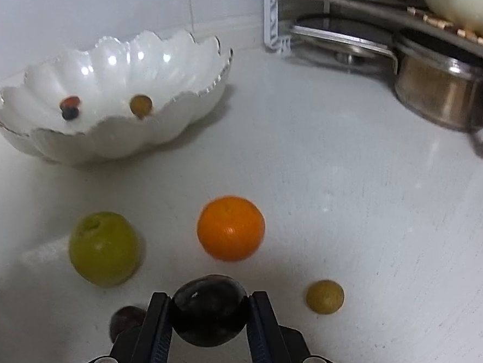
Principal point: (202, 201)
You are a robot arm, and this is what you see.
- in camera coordinates (x right, y up, z backward), what is the position of the green apple? use millimeters.
= (-63, -23, -197)
